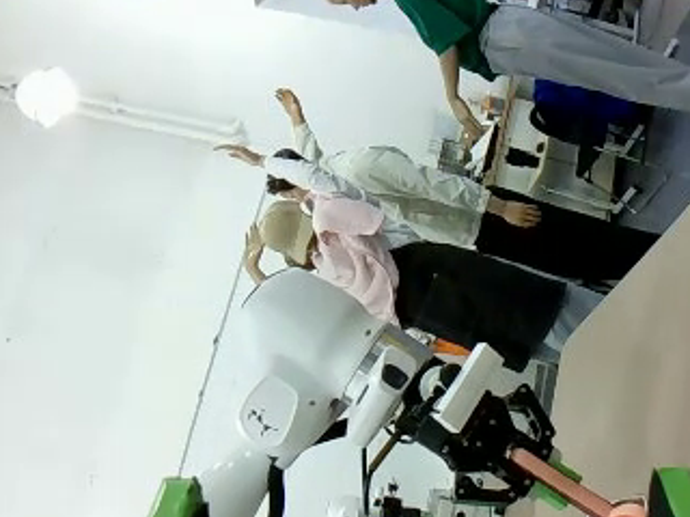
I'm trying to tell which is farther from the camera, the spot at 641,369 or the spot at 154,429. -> the spot at 154,429
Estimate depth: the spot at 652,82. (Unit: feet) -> 7.5 feet
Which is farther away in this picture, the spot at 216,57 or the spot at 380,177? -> the spot at 216,57
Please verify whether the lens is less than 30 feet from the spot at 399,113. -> yes
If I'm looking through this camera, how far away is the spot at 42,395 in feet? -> 12.7 feet
